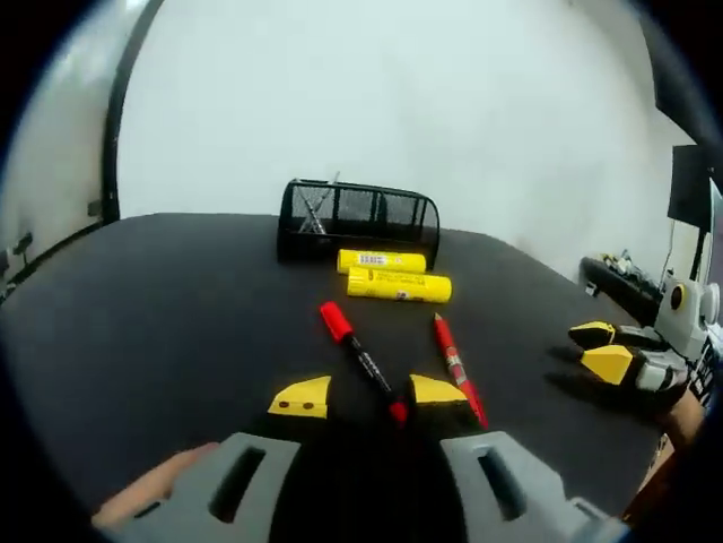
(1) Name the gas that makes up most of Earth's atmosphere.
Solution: Nitrogen
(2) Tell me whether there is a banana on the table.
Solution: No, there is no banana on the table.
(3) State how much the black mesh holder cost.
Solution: I can't tell the price of the mesh holder from a photo.
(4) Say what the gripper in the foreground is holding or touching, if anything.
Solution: The end of a black and red marker is between the gripper's open jaws, but it doesn't look firmly gripped.
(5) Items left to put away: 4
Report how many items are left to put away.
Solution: 4 items
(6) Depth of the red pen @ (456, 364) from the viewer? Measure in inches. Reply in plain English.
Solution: The red pen @ (456, 364) sits 6.3 inches from the camera.
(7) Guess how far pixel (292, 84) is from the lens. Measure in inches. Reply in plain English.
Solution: The camera is separated from pixel (292, 84) by 16.5 inches.
